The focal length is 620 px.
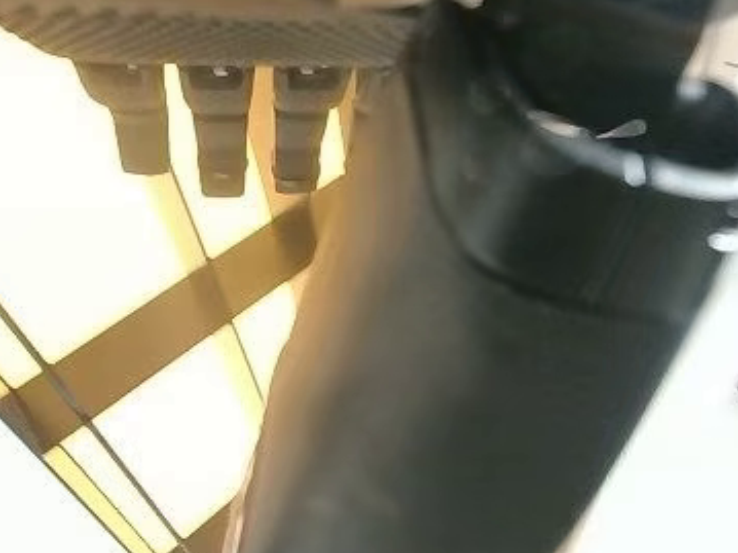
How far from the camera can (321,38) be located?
0.072m

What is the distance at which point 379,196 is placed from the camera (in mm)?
63

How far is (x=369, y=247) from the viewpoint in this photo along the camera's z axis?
0.212 ft

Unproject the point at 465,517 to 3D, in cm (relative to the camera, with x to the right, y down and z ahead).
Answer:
(1.1, 2.7, 7.5)

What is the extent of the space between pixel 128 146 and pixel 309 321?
0.081 metres

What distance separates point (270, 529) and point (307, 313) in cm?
3.2

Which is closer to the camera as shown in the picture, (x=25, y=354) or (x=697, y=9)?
(x=697, y=9)

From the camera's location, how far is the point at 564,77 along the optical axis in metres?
0.056

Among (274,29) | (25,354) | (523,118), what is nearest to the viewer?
(523,118)

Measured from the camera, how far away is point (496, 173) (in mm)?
55

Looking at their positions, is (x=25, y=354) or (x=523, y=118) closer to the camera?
(x=523, y=118)

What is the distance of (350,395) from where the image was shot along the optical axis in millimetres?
71

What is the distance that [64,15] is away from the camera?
0.207 feet

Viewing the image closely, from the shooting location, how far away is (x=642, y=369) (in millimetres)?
64

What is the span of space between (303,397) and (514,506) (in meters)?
0.026

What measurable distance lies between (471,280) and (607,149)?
0.016 m

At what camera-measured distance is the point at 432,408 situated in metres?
0.068

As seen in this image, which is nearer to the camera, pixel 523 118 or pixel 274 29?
pixel 523 118

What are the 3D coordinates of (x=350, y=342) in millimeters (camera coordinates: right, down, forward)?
(-2, 7, 69)

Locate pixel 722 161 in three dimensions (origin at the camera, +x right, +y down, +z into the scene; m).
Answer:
(0.030, -0.010, 0.057)

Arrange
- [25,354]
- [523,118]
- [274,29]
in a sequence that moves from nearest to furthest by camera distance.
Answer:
[523,118] < [274,29] < [25,354]
